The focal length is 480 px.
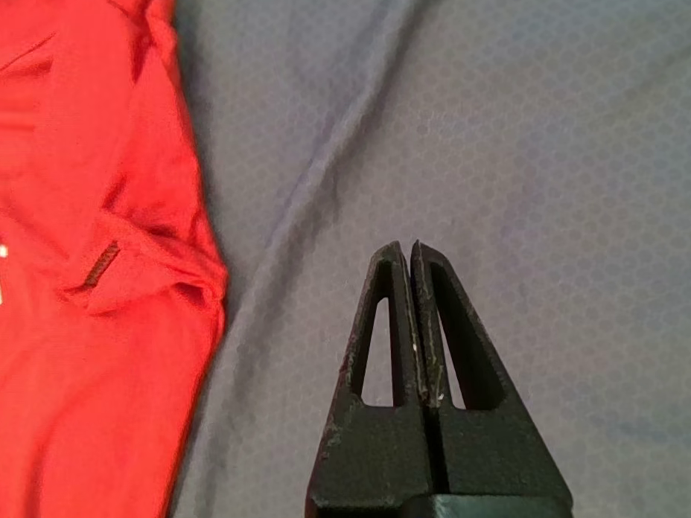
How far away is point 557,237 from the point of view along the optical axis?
231 mm

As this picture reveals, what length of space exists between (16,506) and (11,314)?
11.9 cm

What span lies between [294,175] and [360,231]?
0.050m

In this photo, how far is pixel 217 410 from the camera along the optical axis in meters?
0.266

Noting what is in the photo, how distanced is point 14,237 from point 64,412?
0.113 metres

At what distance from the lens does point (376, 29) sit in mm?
254

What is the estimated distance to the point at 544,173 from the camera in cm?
23.5

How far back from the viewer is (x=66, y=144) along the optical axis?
0.298 m

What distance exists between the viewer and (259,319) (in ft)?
0.857

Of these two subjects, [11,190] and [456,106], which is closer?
[456,106]

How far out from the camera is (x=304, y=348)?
26.2 centimetres

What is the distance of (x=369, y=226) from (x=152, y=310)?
0.134m

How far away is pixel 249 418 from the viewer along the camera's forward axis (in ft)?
0.874

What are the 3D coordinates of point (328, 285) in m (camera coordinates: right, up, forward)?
(-0.009, -0.014, 0.260)

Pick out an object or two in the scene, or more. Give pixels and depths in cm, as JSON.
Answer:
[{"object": "garment", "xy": [39, 292], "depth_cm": 31.1}]

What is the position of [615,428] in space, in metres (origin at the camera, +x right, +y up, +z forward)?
(0.126, -0.079, 0.217)
